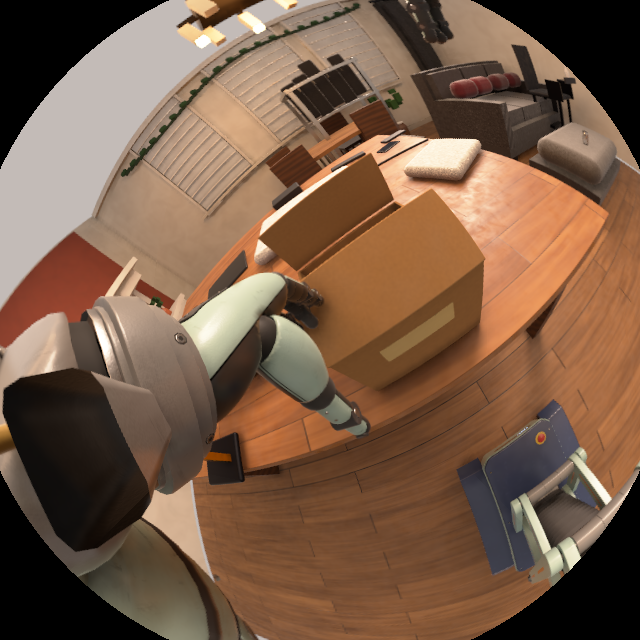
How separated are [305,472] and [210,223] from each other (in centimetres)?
358.3

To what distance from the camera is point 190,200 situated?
250.3 cm

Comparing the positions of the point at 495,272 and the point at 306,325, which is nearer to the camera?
the point at 306,325

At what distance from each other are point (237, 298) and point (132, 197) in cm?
409.1

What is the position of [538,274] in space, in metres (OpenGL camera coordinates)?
(0.406, 0.085, -0.240)

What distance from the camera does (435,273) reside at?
0.639 ft

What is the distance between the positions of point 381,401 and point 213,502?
215.0cm

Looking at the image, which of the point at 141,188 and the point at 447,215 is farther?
the point at 141,188

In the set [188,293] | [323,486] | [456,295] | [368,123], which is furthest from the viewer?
[188,293]

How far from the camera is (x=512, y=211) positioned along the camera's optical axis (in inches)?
12.21

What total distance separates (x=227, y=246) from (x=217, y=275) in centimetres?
252.0

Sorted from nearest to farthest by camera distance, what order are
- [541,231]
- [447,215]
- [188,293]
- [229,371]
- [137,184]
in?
[229,371] < [447,215] < [541,231] < [137,184] < [188,293]

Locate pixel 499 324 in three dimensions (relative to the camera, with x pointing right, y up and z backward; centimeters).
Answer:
(30.0, -0.8, -26.8)

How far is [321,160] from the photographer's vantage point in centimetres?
269.6

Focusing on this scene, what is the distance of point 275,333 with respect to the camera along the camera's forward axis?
3.55 inches

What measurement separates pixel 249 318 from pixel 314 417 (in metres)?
0.376

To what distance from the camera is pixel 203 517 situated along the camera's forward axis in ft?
4.137

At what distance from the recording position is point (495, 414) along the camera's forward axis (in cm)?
66.4

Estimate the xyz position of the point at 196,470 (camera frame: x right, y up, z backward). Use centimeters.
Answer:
(-3.4, -4.2, -4.2)

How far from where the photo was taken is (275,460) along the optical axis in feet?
1.303

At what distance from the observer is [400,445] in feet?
2.848

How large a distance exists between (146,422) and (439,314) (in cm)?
26.7
